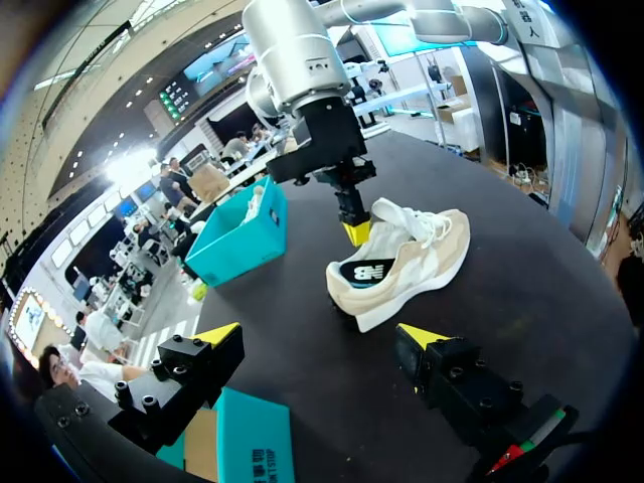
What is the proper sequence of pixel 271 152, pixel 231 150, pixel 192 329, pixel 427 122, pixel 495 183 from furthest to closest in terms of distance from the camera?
pixel 231 150 → pixel 427 122 → pixel 271 152 → pixel 192 329 → pixel 495 183

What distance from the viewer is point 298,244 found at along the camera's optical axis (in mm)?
604

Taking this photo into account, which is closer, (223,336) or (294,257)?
(223,336)

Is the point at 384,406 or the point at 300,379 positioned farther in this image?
the point at 300,379

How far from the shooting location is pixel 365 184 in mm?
674

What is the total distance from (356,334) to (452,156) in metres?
0.639

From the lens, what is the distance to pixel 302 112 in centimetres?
20.0

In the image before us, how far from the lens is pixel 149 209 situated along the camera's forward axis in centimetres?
427.5

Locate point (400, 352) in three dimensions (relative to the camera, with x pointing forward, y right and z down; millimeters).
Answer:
(91, 40, 53)

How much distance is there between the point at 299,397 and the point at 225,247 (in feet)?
1.431

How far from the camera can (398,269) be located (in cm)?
27.7

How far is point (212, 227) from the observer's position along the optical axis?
30.95 inches

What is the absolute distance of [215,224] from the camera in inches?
32.08

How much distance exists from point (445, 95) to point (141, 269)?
7.188m

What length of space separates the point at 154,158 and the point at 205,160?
2.420 m

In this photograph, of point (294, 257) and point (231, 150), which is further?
point (231, 150)

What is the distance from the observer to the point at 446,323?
0.877ft

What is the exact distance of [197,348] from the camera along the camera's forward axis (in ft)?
0.201

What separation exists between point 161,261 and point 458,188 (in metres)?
5.911

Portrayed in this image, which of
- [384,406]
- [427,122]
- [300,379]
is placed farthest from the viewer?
[427,122]

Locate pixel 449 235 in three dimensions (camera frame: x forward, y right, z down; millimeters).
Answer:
(287, 201, -17)

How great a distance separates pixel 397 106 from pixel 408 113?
74.9 centimetres

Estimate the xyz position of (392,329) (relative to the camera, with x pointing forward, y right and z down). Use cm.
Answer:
(30.7, 11.6, 13.2)
